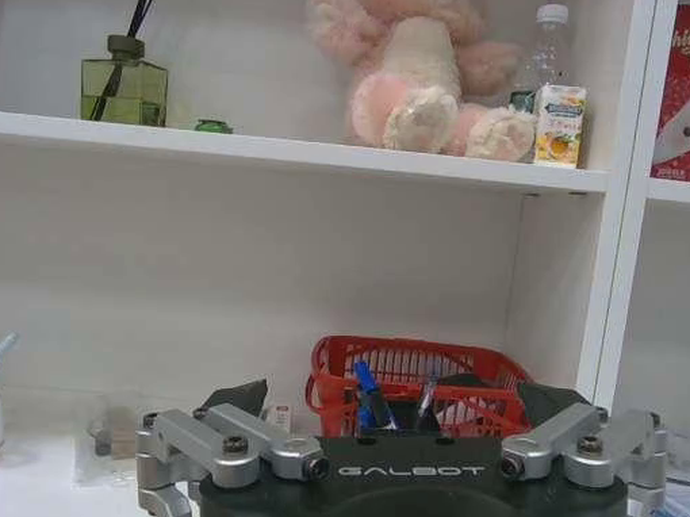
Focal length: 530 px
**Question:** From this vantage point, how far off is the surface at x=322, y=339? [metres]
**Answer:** Approx. 0.682 metres

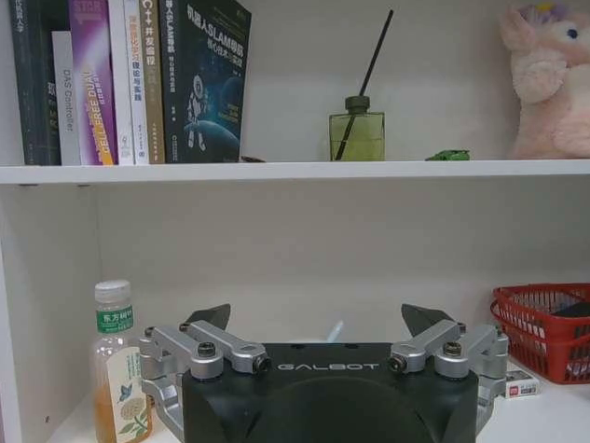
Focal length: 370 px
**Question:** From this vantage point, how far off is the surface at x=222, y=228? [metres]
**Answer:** Approx. 0.657 metres

